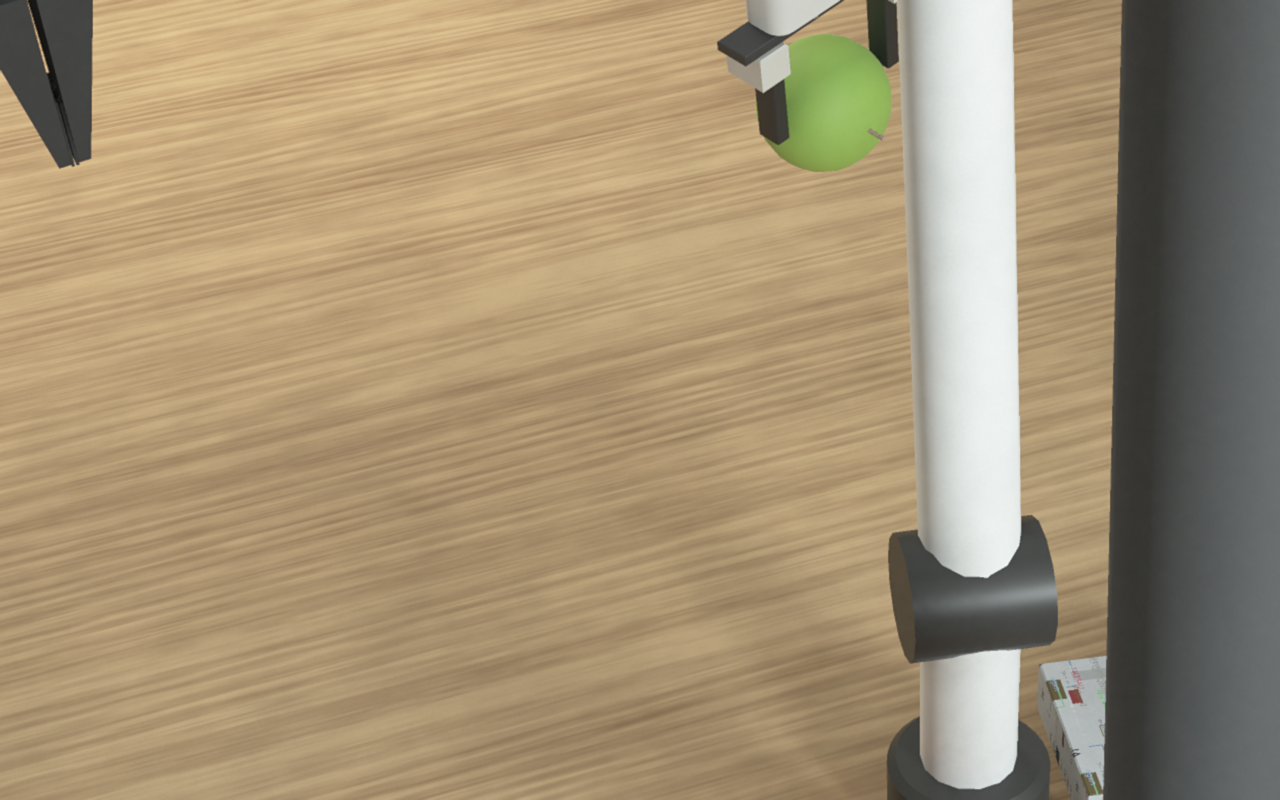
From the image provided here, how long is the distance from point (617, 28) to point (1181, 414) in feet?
3.81

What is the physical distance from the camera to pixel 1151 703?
649 millimetres

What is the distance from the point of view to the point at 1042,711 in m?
1.06

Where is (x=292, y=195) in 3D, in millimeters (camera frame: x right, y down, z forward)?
(-235, -138, 1527)

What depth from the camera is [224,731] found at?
3.605 ft

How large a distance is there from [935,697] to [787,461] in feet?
0.98

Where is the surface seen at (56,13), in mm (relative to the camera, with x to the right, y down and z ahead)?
(-191, -126, 740)

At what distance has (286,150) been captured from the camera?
158.0cm

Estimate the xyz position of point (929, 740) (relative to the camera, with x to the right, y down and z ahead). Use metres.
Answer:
(0.126, 0.148, 0.982)

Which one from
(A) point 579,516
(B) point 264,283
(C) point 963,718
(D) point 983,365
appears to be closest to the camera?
(D) point 983,365

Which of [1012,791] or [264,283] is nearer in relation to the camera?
[1012,791]

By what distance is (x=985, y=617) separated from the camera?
0.92 m

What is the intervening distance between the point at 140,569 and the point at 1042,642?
51.2 centimetres

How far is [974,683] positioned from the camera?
37.34 inches

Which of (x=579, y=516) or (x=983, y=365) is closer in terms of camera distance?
(x=983, y=365)

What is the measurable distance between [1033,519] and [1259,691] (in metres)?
0.31

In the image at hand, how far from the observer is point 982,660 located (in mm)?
941

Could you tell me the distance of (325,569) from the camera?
119.6cm

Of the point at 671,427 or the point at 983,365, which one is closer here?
the point at 983,365

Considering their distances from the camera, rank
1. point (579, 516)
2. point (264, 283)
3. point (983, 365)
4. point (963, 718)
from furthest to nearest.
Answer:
point (264, 283), point (579, 516), point (963, 718), point (983, 365)

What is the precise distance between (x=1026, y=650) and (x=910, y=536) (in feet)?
0.65

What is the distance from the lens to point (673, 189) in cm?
149.8

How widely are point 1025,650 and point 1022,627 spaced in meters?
0.19
